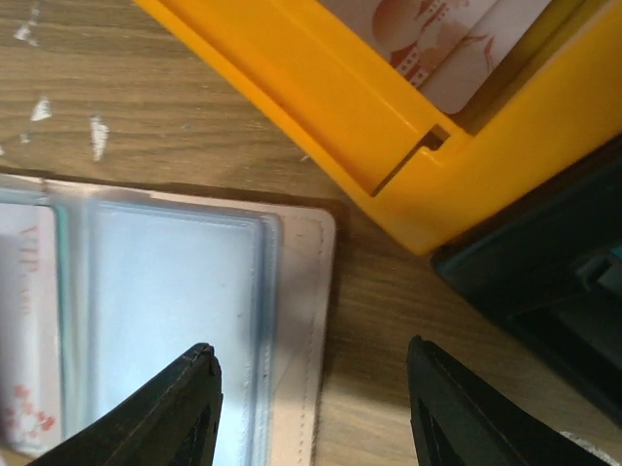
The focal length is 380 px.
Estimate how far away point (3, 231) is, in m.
0.12
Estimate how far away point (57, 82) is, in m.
0.13
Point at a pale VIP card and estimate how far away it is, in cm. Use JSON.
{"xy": [457, 80], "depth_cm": 9.8}
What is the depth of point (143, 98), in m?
0.12
